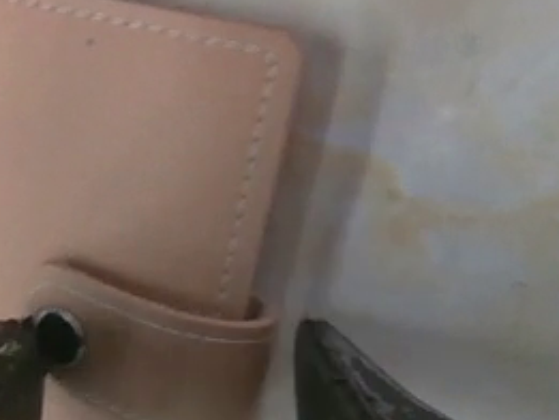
Would the strap at pixel x=163, y=346 be more than 200 millimeters from the camera in this shot? Return a boolean.
False

Would the spot at pixel x=425, y=88 be more than 200 millimeters from the camera in this shot? Return a boolean.
False

Would the spot at pixel x=78, y=348 be more than 200 millimeters from the camera in this shot? Return a boolean.
False

Would the spot at pixel x=523, y=316 be more than 80 millimeters from the camera in this shot? Return a boolean.
True

Would the spot at pixel x=478, y=159 be more than 64 millimeters from the camera in this shot? Return a boolean.
True

